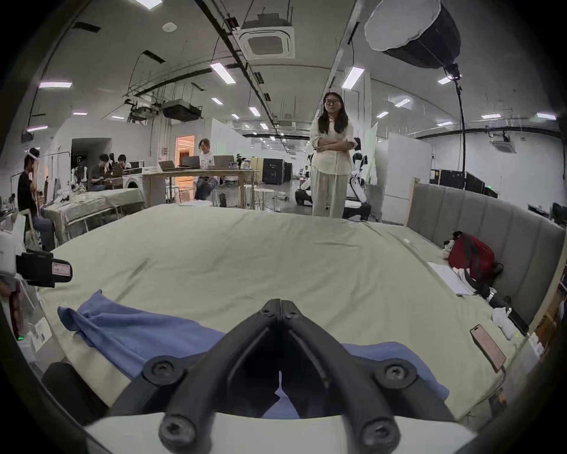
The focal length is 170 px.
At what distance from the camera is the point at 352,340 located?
0.820 feet

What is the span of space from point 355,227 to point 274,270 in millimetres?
654

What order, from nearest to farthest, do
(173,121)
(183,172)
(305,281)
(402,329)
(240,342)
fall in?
(240,342)
(402,329)
(305,281)
(183,172)
(173,121)

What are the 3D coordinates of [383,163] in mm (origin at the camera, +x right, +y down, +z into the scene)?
(1962, -1258, 2790)

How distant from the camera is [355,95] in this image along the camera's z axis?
14.506ft

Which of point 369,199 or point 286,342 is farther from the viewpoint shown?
point 369,199

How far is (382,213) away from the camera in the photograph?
284.2 cm

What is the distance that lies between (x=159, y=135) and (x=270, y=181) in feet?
18.33

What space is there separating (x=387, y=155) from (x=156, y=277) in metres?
3.47

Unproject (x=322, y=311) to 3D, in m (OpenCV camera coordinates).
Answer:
(0.084, 0.180, 0.324)

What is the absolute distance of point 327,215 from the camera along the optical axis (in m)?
1.67

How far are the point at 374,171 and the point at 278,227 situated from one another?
3298 millimetres

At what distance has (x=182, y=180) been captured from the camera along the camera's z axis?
5.92 m

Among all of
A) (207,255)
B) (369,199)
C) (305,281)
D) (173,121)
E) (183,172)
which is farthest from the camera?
(173,121)

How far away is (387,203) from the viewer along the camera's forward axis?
9.060ft

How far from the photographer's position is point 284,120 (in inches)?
292.36

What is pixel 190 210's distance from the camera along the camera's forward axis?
40.17 inches

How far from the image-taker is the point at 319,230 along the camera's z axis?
837mm

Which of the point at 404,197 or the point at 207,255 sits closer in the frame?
the point at 207,255

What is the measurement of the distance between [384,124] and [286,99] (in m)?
4.40

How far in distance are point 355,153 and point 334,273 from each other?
2797 mm

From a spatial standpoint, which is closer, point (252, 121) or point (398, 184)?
point (398, 184)

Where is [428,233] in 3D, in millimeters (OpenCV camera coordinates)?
(901, 40, 793)
